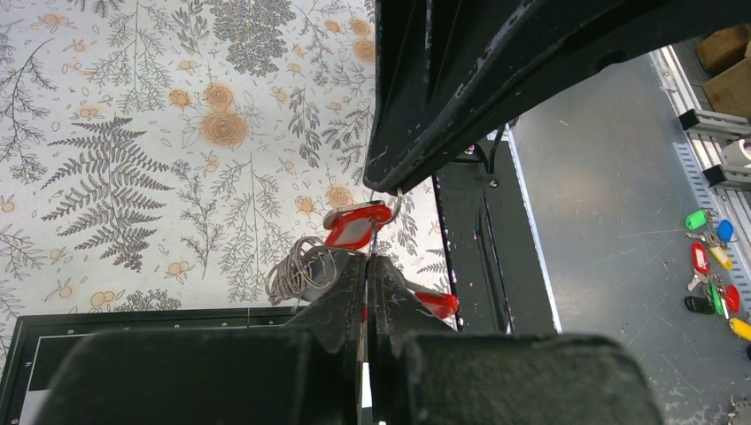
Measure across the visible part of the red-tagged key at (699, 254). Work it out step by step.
True size ~ 4.7 cm
Endpoints: (698, 243), (702, 274)
Size in the image = sqrt((702 - 698)**2 + (274 - 243)**2) = 31 px
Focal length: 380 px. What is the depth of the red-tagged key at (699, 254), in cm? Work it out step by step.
Distance = focal length * true size / size in the image = 380 * 4.7 / 31 = 57.6 cm
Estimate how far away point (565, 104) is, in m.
0.585
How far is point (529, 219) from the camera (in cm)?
47.7
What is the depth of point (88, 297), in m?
0.307
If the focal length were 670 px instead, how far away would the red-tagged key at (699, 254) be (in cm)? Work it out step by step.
Distance = focal length * true size / size in the image = 670 * 4.7 / 31 = 101.6 cm
